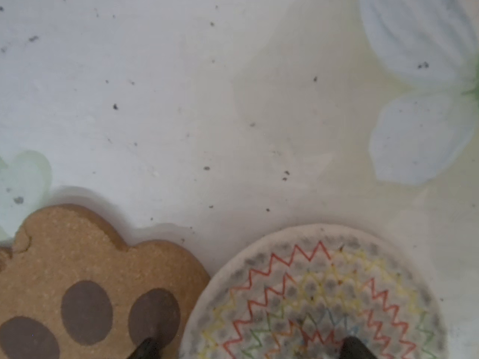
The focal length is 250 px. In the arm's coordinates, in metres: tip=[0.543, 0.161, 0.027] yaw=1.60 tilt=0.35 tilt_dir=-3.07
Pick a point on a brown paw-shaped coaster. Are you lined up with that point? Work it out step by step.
Brown paw-shaped coaster: at (61, 300)
Going straight down, the gripper lands at: (246, 352)
Error right in the picture ≈ -0.073 m
Error up in the picture ≈ 0.017 m
Picture right, in the arm's axes = (cos(yaw), sin(yaw)) = (cos(1.60), sin(1.60)) = (-0.029, 1.000)
Picture up, in the arm's axes = (-sin(yaw), cos(yaw)) = (-1.000, -0.029)
Move = error right * picture right + error up * picture up = -0.073 * (-0.029, 1.000) + 0.017 * (-1.000, -0.029) = (-0.015, -0.073) m
Goal = tip + move = (0.543, 0.161) + (-0.015, -0.073) = (0.528, 0.088) m
Distance to move = sqrt((-0.015)^2 + (-0.073)^2) = 0.075 m
Lined up (within 0.02 m)? 0.075 >= 0.02, so no
